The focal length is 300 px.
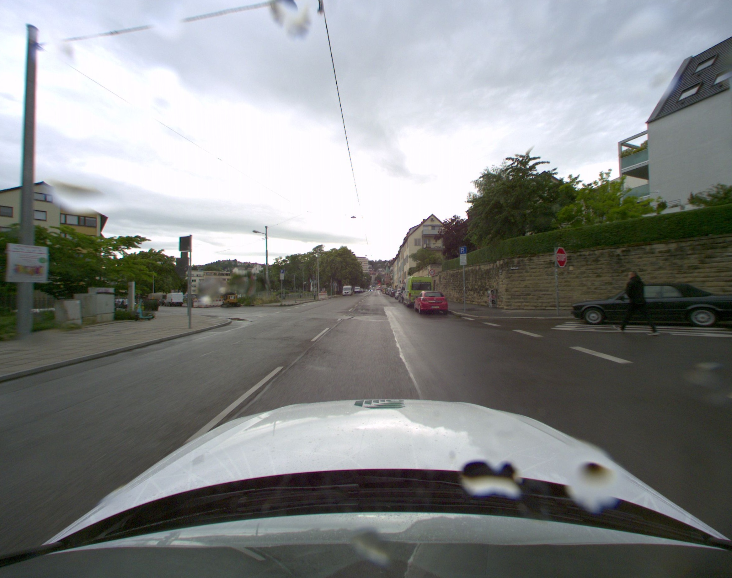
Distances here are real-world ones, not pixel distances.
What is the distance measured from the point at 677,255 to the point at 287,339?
15965 mm

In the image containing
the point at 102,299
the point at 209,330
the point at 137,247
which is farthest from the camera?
the point at 137,247

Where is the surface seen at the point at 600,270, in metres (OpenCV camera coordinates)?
(11.21, -0.86, 14.17)

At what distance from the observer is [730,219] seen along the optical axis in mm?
11414

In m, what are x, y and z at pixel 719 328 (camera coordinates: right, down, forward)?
(9.72, 1.06, 8.07)

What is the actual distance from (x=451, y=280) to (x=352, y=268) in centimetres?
5046

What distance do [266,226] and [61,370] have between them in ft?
114

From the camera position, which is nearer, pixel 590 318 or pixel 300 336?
pixel 300 336

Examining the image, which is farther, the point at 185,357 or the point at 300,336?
the point at 300,336

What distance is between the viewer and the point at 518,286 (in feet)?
55.3

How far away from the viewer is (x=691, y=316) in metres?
8.63

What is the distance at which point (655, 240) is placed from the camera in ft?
42.0

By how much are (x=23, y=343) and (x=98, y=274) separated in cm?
934

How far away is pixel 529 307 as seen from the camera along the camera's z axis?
54.0ft

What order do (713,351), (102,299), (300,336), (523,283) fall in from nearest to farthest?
(713,351) < (300,336) < (102,299) < (523,283)

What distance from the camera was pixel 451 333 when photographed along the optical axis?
31.5 ft

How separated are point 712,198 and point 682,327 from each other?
30.4 feet

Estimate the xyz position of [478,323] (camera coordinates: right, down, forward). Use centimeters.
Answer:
(451, 137, 1203)

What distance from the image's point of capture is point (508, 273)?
17.0 meters

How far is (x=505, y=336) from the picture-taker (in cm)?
842

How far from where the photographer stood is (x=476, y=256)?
77.5 feet

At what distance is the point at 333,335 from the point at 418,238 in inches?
2383

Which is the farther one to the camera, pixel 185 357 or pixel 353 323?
pixel 353 323
